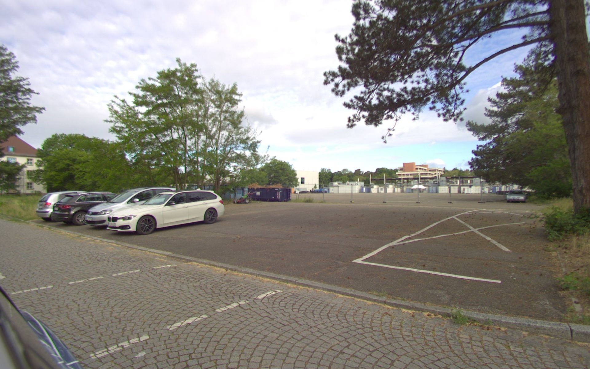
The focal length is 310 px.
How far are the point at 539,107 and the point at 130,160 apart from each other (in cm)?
3933

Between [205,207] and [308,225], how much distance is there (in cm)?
434

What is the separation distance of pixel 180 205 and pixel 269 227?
138 inches

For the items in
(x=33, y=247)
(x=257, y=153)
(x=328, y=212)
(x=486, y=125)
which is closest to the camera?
(x=33, y=247)

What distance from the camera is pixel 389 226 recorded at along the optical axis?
1115cm

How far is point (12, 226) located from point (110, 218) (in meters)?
8.14

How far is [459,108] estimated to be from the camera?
13702 millimetres

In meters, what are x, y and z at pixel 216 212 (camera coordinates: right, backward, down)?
(-3.19, -13.18, 1.19)

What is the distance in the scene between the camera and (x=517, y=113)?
41.7 metres

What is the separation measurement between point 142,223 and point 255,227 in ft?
13.0

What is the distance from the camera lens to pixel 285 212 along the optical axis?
17542 mm

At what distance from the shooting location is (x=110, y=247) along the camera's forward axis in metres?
9.09

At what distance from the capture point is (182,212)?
11.8 meters

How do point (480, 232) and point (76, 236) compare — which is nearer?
point (480, 232)

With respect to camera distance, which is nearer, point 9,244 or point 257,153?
point 9,244

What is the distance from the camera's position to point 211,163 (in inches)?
871

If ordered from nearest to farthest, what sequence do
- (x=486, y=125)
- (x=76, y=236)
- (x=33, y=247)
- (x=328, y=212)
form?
(x=33, y=247) < (x=76, y=236) < (x=328, y=212) < (x=486, y=125)

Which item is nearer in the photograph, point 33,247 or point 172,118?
point 33,247

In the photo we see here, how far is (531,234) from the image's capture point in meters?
8.68

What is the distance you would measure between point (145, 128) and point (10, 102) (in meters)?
62.9

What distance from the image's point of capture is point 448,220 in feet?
40.7

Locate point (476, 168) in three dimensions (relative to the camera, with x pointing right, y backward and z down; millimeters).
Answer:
(27522, -45259, -2198)

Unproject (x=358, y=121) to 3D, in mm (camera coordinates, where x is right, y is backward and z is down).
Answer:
(2434, -10983, -2147)
